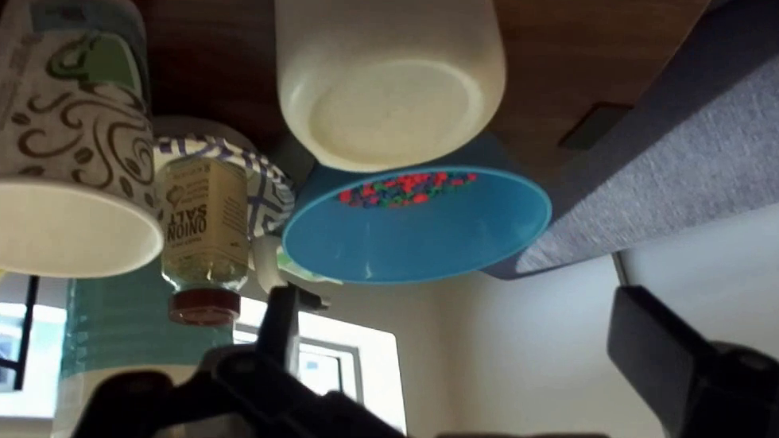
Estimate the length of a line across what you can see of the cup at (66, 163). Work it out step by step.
Real span ≈ 13.2 cm
Edges: (19, 272), (135, 7)
Span in pixels = √((135 − 19)² + (272 − 7)²) = 289 px
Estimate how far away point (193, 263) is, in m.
0.360
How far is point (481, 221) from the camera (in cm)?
43.5
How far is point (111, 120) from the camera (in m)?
0.233
